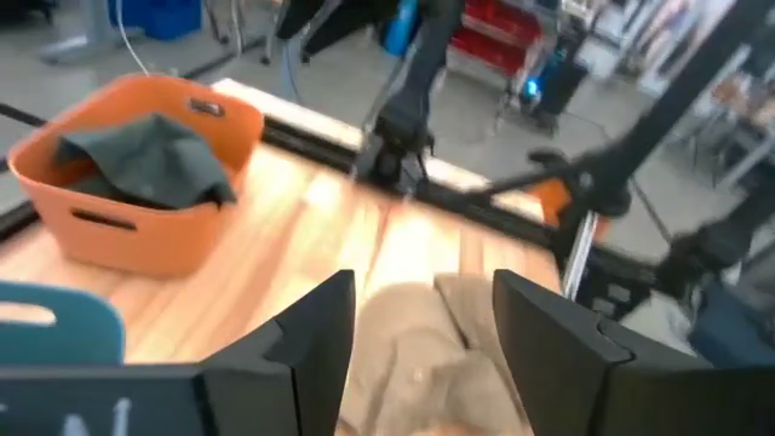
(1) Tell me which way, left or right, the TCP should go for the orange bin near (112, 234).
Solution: left
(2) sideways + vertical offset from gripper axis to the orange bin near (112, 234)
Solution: left by 29.0 centimeters, then down by 8.9 centimeters
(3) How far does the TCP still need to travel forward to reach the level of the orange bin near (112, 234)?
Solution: about 26.3 centimeters
